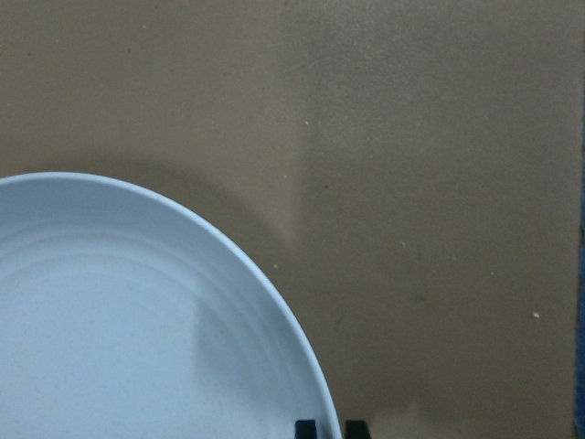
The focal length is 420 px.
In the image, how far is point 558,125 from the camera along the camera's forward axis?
0.535ft

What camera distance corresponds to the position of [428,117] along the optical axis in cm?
17.1

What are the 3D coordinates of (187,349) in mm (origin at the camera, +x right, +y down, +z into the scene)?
(-44, 55, 175)

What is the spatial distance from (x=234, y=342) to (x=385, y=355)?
60mm

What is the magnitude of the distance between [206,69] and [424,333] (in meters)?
0.145

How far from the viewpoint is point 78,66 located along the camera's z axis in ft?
0.650

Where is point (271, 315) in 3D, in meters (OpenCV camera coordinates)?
(-0.008, 0.037, 0.158)

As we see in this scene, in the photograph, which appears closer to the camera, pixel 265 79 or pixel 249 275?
pixel 249 275

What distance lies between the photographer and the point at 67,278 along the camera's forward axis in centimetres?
18.5

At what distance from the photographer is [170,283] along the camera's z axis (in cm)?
17.7

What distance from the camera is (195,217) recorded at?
161 mm

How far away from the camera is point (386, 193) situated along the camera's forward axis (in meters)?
0.171

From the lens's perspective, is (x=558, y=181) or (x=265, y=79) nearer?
(x=558, y=181)

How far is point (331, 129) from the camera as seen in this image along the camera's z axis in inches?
6.97

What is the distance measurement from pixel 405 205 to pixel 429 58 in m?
0.061

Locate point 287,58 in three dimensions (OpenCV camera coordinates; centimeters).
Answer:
(-0.3, -6.9, 18.2)

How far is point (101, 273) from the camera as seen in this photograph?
0.183m

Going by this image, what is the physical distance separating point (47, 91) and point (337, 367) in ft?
0.597

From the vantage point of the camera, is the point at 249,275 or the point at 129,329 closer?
the point at 249,275

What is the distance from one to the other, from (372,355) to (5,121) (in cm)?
20.0
